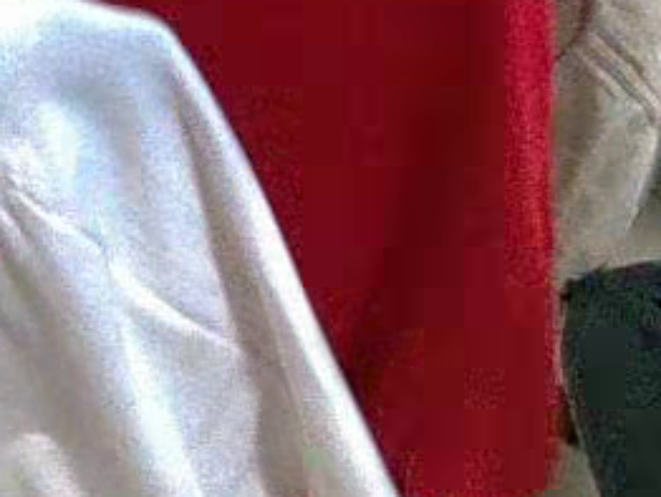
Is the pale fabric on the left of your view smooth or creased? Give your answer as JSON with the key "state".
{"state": "creased"}

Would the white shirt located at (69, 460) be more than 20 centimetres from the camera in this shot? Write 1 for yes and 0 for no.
1

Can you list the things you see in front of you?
White cloth, something red, beige fabric, a dark item

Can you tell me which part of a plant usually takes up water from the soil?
The roots

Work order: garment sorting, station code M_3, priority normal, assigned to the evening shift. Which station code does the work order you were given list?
M_3

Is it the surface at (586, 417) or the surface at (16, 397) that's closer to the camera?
the surface at (586, 417)

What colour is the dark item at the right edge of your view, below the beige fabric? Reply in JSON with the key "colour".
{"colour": "black"}

